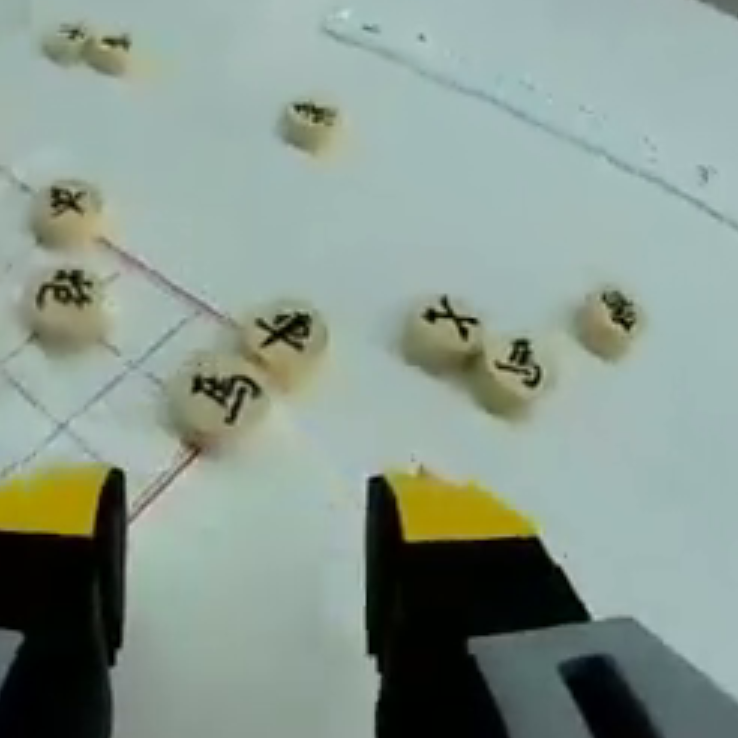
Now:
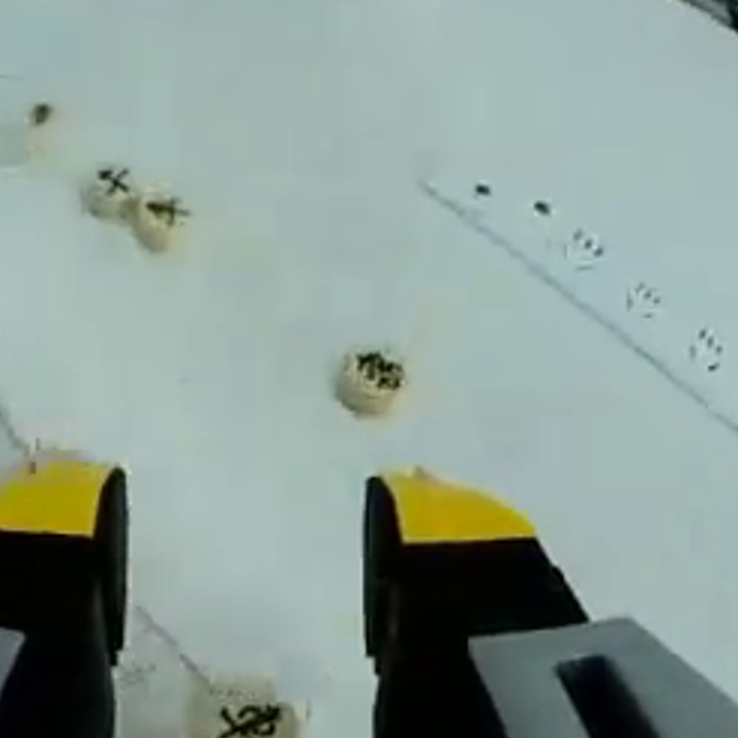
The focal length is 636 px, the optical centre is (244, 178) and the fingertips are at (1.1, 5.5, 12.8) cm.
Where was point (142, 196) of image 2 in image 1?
[96, 38]
